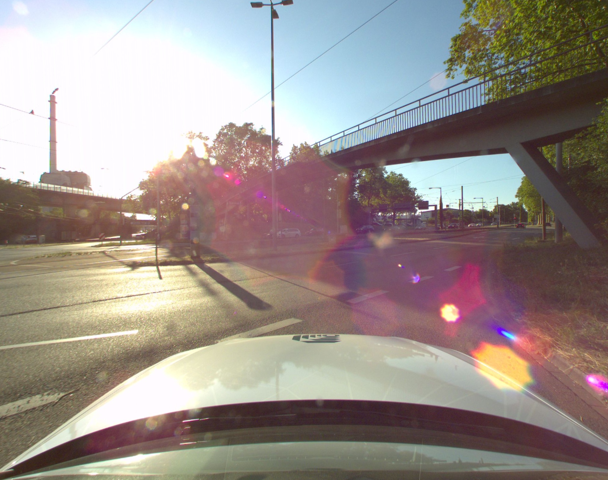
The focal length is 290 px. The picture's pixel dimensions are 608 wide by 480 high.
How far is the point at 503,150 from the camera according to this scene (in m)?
12.0

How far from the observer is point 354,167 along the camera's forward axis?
66.1 feet

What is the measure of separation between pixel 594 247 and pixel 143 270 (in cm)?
1420

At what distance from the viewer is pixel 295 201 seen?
6295 centimetres

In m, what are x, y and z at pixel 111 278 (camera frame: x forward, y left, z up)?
(8.92, 5.76, -1.14)

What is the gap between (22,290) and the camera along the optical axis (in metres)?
7.45

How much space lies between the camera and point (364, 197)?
77.0m

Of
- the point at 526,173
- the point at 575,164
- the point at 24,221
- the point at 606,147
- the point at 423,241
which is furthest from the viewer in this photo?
the point at 24,221

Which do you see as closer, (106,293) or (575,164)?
(106,293)

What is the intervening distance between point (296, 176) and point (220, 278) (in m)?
19.5

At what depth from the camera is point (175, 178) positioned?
176ft

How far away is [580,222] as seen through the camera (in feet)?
30.3

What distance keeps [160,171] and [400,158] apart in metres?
49.5

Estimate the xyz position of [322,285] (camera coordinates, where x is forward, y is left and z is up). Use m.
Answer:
(7.71, -0.50, -1.17)

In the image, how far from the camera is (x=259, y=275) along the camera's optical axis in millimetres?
9420

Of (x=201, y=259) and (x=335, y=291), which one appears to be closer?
(x=335, y=291)

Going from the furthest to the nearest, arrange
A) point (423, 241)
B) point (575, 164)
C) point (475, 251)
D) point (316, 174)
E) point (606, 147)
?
point (423, 241) > point (316, 174) > point (475, 251) > point (575, 164) > point (606, 147)

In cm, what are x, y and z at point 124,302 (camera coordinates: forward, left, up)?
(609, 366, -125)

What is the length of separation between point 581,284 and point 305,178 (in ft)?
76.7

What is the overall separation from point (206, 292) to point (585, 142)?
10955mm

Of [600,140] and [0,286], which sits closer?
[600,140]

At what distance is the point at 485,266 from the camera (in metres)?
7.49

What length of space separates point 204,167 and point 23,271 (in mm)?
47537
